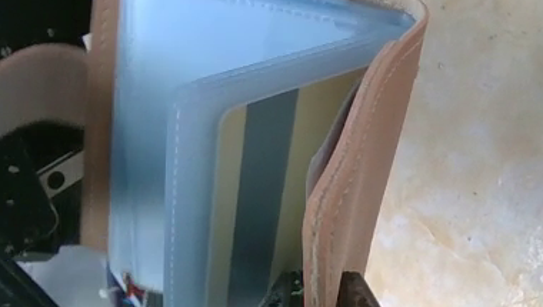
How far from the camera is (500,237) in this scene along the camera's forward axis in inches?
9.28

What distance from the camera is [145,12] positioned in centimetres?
15.4

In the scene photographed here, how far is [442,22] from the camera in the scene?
26.9 centimetres

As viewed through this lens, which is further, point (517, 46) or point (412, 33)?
point (517, 46)

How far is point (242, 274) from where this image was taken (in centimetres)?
14.6

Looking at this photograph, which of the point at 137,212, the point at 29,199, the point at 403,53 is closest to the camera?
the point at 403,53

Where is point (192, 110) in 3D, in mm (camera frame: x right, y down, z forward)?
(-16, -9, 130)

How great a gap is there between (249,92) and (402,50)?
0.033 metres

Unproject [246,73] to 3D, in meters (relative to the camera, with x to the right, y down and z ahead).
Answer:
(-0.005, -0.017, 0.133)

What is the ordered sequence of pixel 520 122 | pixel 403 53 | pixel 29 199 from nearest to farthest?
1. pixel 403 53
2. pixel 29 199
3. pixel 520 122

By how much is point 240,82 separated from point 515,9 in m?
0.153

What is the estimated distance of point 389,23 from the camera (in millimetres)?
134

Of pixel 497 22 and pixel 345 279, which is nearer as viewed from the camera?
pixel 345 279

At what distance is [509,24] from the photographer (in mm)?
239

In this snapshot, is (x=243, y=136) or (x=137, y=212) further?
(x=137, y=212)

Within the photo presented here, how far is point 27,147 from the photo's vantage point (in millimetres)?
195

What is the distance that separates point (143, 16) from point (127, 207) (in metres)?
0.052

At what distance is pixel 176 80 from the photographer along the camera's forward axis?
155 mm

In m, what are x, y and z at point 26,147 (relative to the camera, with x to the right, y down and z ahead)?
(-0.072, -0.001, 0.192)

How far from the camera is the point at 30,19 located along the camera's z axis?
18.3cm

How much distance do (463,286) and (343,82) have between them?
0.496 ft

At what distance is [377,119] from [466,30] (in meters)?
0.150

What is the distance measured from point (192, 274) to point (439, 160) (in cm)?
15.6
